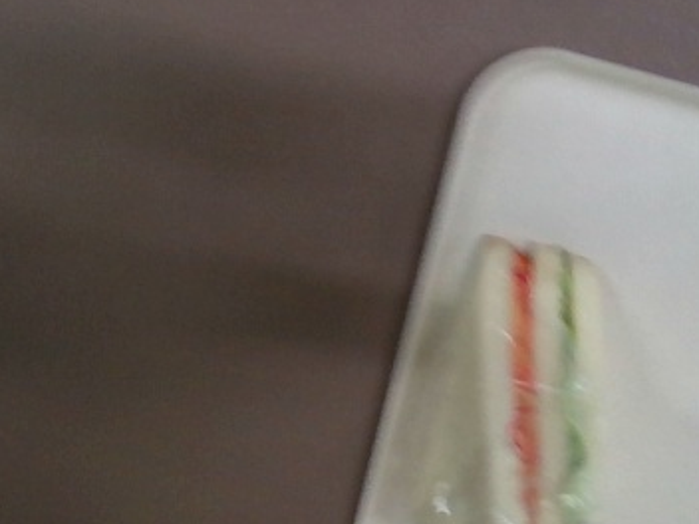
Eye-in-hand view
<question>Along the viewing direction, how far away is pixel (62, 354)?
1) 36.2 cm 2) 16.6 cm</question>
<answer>1</answer>
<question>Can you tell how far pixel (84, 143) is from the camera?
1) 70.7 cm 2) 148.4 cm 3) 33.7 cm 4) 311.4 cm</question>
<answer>3</answer>
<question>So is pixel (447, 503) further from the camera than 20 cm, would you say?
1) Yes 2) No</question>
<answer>1</answer>
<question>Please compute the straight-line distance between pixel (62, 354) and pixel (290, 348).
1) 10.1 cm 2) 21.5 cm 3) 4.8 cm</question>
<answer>1</answer>
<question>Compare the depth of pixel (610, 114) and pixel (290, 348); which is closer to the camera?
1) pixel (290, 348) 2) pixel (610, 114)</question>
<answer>2</answer>
